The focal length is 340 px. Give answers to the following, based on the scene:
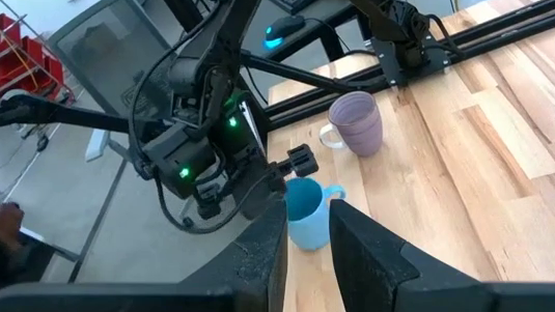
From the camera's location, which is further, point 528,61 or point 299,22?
point 299,22

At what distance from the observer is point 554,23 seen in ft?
2.08

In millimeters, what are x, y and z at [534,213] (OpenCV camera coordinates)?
(346, 77, 446)

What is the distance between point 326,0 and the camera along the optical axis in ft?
3.34

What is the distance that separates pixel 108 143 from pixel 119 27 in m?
0.59

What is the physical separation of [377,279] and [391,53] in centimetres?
78.4

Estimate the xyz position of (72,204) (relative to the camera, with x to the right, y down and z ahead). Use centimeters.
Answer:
(-168.8, 40.1, 276.0)

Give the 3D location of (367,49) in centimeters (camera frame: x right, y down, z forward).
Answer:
(23.0, -27.2, 85.1)

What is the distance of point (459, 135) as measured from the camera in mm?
579

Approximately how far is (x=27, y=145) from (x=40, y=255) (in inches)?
102.45

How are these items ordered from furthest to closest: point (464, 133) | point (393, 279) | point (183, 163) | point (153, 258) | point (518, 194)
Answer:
point (153, 258)
point (464, 133)
point (518, 194)
point (183, 163)
point (393, 279)

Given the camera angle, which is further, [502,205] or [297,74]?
[297,74]

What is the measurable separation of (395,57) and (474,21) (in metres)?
0.20

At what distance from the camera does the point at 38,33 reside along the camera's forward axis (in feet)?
13.91

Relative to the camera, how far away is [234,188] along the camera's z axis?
1.452 ft

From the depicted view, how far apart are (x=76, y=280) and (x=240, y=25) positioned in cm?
229.3

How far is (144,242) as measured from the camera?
80.50 inches

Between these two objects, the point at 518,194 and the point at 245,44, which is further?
the point at 245,44

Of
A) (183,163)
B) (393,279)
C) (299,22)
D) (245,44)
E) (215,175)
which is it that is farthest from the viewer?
(245,44)

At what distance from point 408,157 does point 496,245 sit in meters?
0.20

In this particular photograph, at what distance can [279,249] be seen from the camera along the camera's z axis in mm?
80

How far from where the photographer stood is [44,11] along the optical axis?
4.21 metres

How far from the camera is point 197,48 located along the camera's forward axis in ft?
1.28
